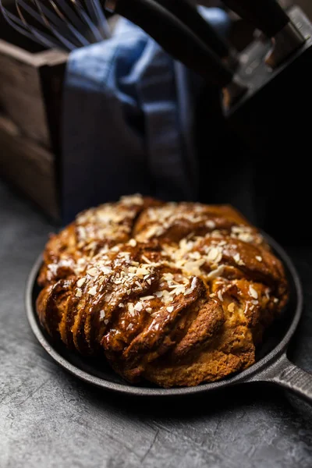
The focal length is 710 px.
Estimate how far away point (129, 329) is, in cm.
58.5
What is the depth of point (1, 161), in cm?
93.7
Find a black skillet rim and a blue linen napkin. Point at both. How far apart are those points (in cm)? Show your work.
Black skillet rim: at (156, 390), depth ≈ 57.5 cm
Blue linen napkin: at (129, 121), depth ≈ 82.9 cm
Gap in the image plane ≈ 26.0 cm
Depth gap = 82.9 - 57.5 = 25.4 cm
Total distance = √(gap in the image plane² + depth gap²) = √(26.0² + 25.4²) = 36.3 cm
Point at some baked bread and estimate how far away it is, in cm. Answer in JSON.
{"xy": [161, 288], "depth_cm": 61.4}
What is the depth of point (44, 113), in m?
0.780
